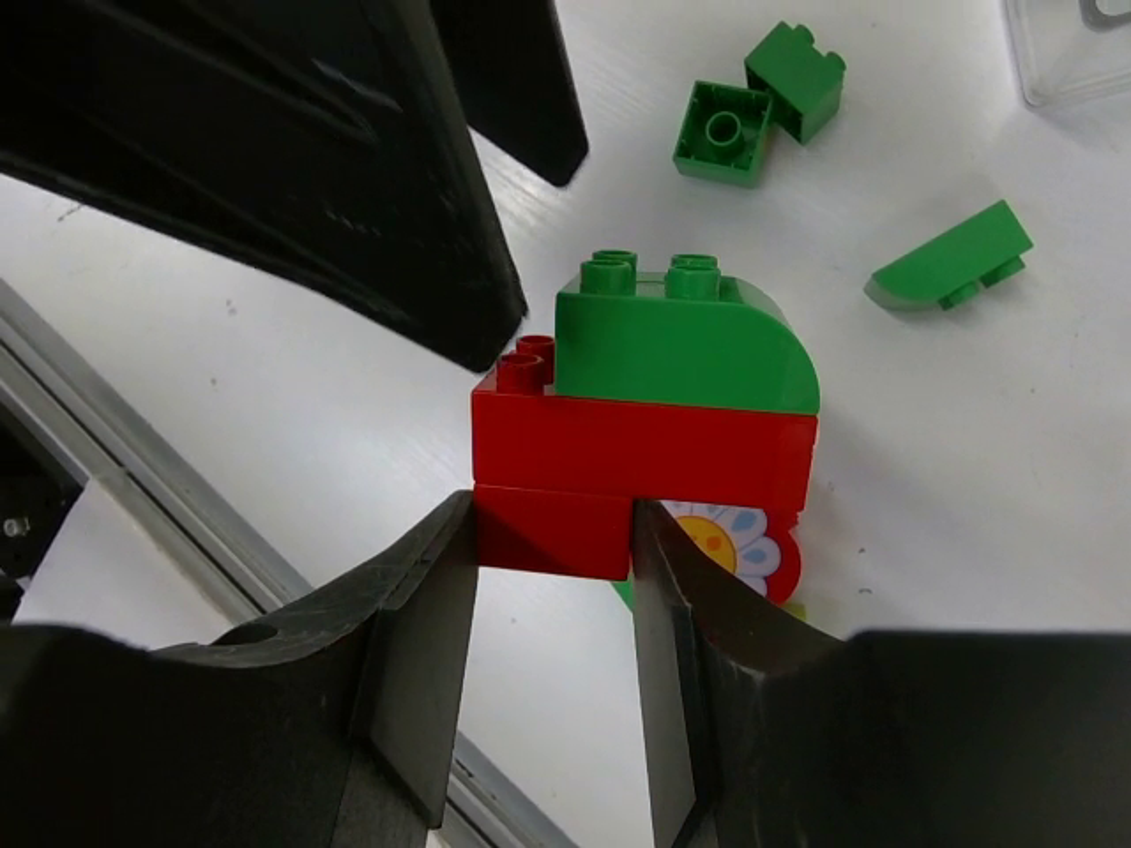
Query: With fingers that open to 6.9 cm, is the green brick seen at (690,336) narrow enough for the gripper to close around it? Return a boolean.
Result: True
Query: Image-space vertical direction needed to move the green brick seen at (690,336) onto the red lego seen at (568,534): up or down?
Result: down
